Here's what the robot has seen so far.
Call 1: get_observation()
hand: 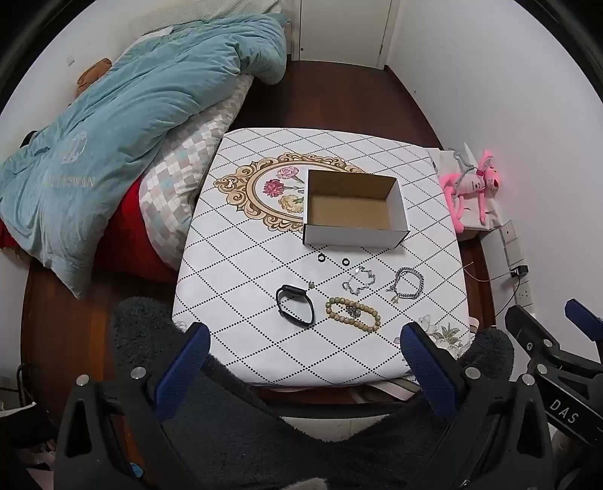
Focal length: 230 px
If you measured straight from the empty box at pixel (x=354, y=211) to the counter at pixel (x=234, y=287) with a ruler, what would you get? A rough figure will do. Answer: 0.27 m
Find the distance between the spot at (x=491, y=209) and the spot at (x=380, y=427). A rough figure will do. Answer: 0.95 m
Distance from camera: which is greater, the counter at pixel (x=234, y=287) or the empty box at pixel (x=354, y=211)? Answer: the empty box
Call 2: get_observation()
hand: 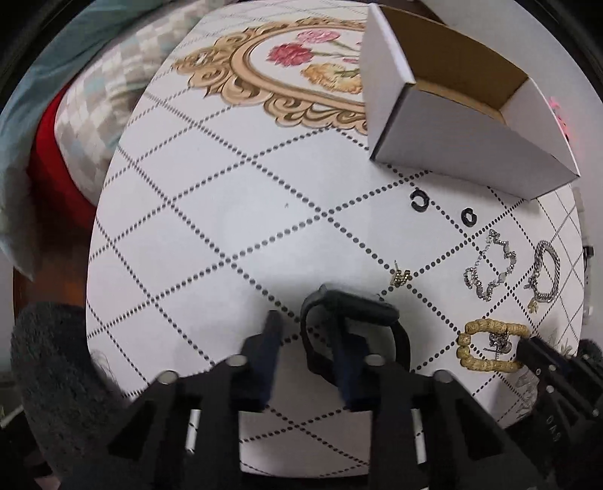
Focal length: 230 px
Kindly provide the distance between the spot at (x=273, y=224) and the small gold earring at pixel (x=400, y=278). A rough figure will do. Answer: 0.08 m
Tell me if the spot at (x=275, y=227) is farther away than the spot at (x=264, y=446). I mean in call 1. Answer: yes
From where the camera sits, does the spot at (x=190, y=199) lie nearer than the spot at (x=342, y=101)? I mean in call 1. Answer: yes
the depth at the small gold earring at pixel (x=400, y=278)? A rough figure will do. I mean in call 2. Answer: 0.13 m
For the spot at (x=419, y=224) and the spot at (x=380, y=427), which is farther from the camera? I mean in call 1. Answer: the spot at (x=419, y=224)
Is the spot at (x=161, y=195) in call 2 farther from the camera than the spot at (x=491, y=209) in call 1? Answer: no
